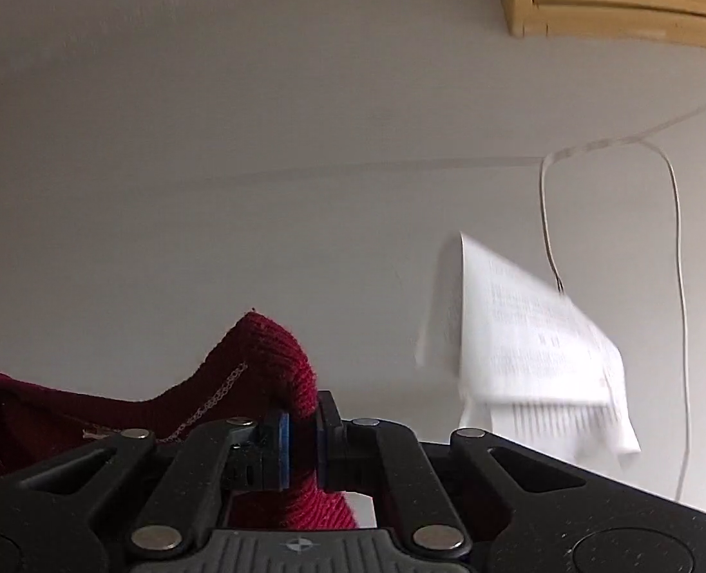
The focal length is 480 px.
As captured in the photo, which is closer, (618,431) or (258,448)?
(258,448)

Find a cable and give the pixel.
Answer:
(682, 313)

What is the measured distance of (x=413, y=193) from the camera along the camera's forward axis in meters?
0.822

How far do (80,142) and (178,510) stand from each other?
4.041ft

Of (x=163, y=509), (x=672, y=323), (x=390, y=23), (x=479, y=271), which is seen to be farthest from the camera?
(x=390, y=23)

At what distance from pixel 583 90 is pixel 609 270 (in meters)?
0.371

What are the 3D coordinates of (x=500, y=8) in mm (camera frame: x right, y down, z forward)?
(343, -612, 893)

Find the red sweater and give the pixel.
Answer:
(273,371)

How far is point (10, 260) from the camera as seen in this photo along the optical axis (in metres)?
0.986

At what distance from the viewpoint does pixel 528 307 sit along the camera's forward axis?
397mm

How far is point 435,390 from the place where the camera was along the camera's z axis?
0.735 meters

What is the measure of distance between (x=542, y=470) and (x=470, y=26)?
1.033 meters

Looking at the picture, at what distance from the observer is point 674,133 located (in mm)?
741

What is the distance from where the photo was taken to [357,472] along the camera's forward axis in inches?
3.73

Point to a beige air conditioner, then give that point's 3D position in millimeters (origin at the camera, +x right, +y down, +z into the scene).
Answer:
(634, 0), at (618, -597, 749)

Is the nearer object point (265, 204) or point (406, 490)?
point (406, 490)

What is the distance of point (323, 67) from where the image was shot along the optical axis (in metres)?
0.930

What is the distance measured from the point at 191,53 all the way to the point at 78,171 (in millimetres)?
406

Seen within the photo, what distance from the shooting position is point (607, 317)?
691 millimetres

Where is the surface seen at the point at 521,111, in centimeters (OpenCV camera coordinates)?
(32.4, -32.8, 82.1)
